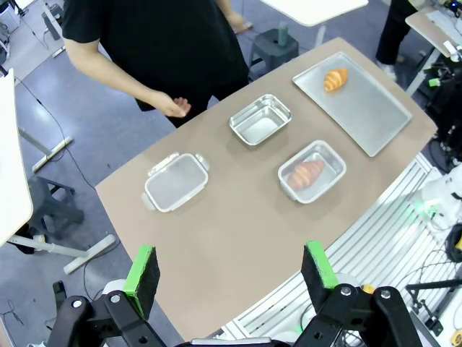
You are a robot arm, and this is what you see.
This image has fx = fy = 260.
**Question:** To place the empty container near (x=260, y=119) at the tray near (x=361, y=101), which direction across the image would it travel, left or right?
(A) right
(B) left
**Answer:** (A) right

**Question:** which way does the spare lid near (x=175, y=181) need to move to get to the lidded container near (x=312, y=173)? left or right?
(A) left
(B) right
**Answer:** (B) right

**Question:** Is the spare lid near (x=175, y=181) narrow enough for a parallel gripper with a 30 cm stroke?
(A) No
(B) Yes
**Answer:** (B) Yes

**Question:** Considering only the vertical axis of the image, is the empty container near (x=260, y=119) down or up from the lidded container near (x=312, y=173)?
(A) down
(B) up
**Answer:** (B) up

